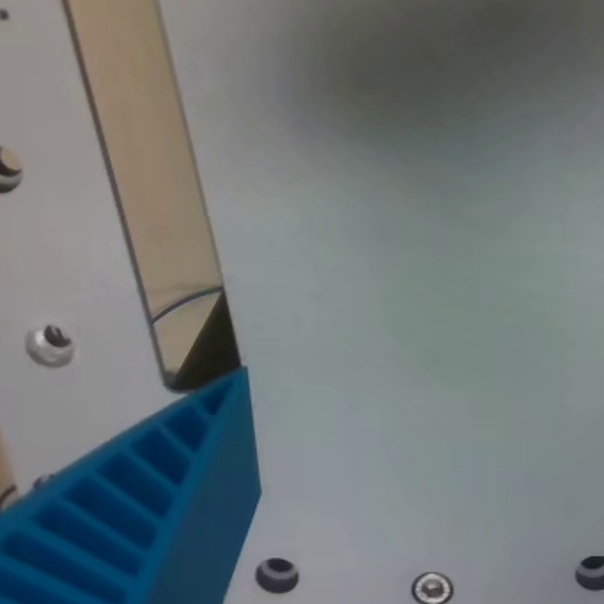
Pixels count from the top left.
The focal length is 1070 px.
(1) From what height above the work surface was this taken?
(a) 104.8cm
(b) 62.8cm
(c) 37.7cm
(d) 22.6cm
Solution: (c)
